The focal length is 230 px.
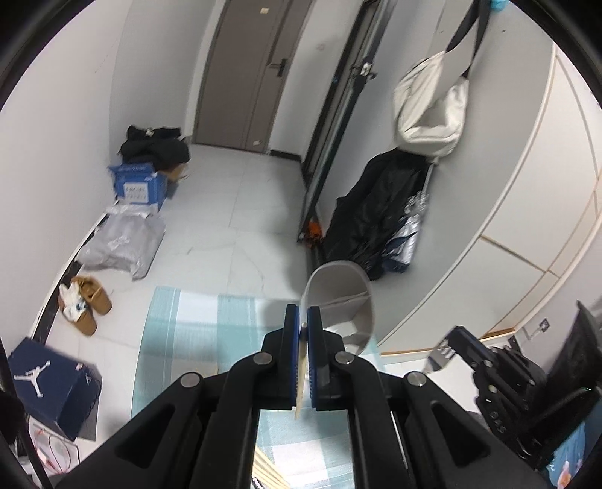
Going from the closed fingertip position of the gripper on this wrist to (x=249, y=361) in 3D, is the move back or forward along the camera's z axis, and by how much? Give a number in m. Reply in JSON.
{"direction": "back", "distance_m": 0.056}

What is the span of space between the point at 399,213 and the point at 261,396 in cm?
58.5

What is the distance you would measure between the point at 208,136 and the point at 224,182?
991 millimetres

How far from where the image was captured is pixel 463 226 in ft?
1.394

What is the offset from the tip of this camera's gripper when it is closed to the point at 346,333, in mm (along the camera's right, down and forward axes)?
(72, 83, 208)

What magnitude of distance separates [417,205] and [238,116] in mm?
2210

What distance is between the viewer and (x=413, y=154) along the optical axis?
52.0 cm

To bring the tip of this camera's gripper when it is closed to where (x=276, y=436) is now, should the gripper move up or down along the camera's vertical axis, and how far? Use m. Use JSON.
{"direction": "down", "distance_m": 0.229}

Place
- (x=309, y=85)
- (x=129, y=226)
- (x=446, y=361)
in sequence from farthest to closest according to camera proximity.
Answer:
(x=309, y=85)
(x=129, y=226)
(x=446, y=361)

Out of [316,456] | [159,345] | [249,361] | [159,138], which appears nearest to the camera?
[249,361]

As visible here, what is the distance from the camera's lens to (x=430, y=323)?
64.6cm

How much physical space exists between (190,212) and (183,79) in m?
1.376

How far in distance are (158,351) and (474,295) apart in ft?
2.703

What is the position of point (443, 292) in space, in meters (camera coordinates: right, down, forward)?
(0.377, 0.095, 0.525)

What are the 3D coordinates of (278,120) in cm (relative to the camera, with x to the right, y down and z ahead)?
(-22.7, -141.5, 210.3)

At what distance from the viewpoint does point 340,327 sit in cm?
34.7

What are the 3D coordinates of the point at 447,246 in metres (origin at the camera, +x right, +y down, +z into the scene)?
(0.350, -0.023, 0.471)

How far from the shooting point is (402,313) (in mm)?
603

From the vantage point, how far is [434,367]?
17.0cm

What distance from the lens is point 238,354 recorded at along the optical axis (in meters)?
0.348

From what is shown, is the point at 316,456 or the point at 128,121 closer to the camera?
the point at 316,456

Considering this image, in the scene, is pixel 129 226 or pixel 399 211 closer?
pixel 399 211

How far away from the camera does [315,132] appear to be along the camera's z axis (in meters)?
1.964

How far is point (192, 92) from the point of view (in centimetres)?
171.2

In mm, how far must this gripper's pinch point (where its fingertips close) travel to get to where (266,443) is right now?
268

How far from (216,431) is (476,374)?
0.626 ft

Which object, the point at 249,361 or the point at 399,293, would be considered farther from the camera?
the point at 399,293
